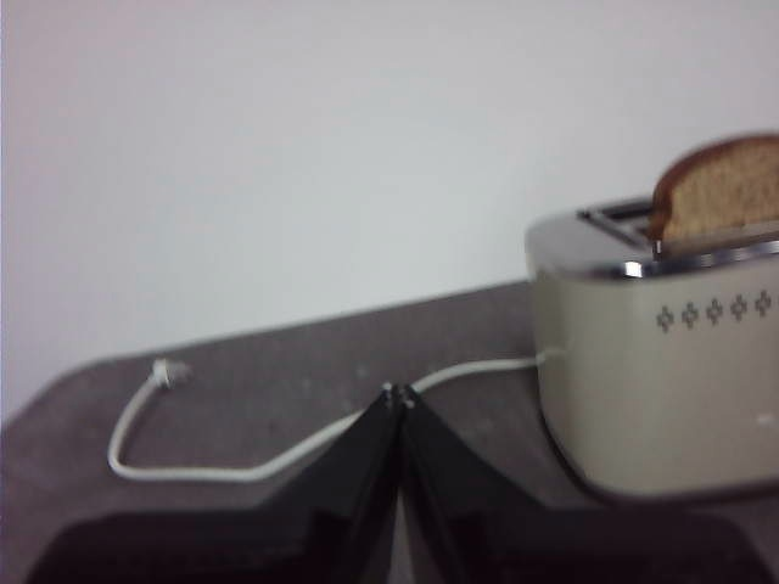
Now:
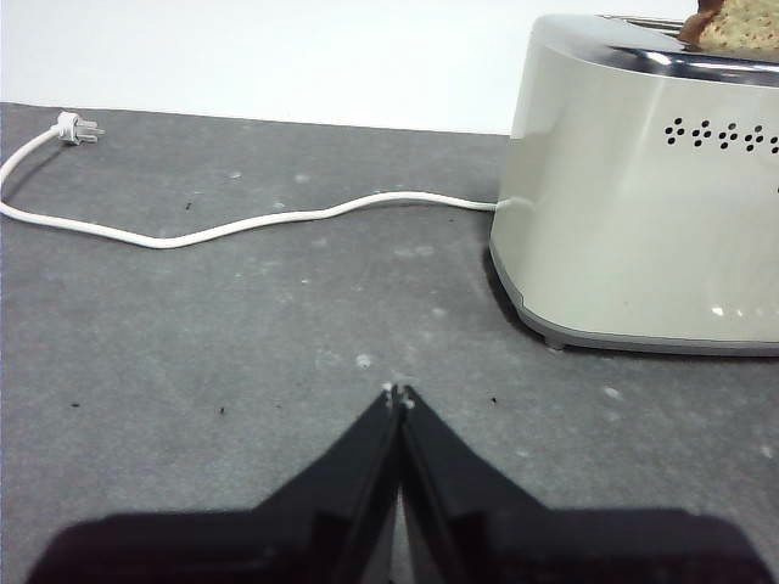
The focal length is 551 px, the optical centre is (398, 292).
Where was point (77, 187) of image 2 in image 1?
[178, 432]
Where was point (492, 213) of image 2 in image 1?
[536, 370]
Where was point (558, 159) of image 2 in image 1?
[575, 350]
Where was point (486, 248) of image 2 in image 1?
[539, 411]
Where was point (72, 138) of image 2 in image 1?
[167, 383]
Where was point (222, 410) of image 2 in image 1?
out of view
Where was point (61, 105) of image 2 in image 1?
[152, 349]
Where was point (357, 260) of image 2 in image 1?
hidden
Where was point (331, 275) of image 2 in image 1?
hidden
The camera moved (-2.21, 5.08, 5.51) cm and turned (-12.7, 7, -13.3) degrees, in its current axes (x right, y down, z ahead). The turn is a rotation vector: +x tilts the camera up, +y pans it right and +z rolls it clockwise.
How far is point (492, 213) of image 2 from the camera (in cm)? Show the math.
Same point in image 1: (536, 370)
Lens distortion: small
With the camera's turn undone = (536, 370) rotated by (12.7, -7, 13.3) degrees = (459, 269)
Shift in y = 269 - 213 = 56 px
Pixels from centre = 269 - 292 = -23 px
Depth = (focal length * move down - pixels from centre * move ahead) / shift = (551 * 5.08 - (-23) * 5.51) / 56 = (2799.08 - (-126.73)) / 56 = 2925.81 / 56 = 52.2 cm
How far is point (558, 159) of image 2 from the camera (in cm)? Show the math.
Same point in image 1: (575, 350)
Lens distortion: small
With the camera's turn undone = (575, 350) rotated by (12.7, -7, 13.3) degrees = (499, 259)
Shift in y = 259 - 159 = 100 px
Pixels from centre = 259 - 292 = -33 px
Depth = (focal length * move down - pixels from centre * move ahead) / shift = (551 * 5.08 - (-33) * 5.51) / 100 = (2799.08 - (-181.83)) / 100 = 2980.91 / 100 = 29.8 cm
